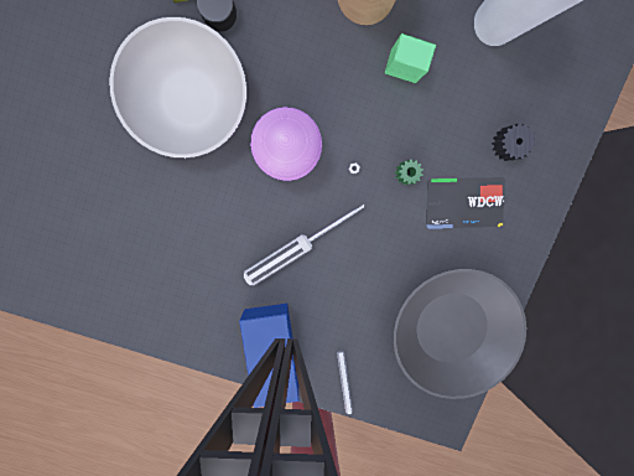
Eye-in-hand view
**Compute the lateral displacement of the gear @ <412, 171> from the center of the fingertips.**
10.4 cm right

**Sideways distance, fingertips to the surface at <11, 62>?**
29.5 cm left

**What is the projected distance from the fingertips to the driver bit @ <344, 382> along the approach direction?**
23.0 cm

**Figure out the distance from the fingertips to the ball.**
22.0 cm

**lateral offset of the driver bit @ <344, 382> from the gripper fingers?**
3.6 cm right

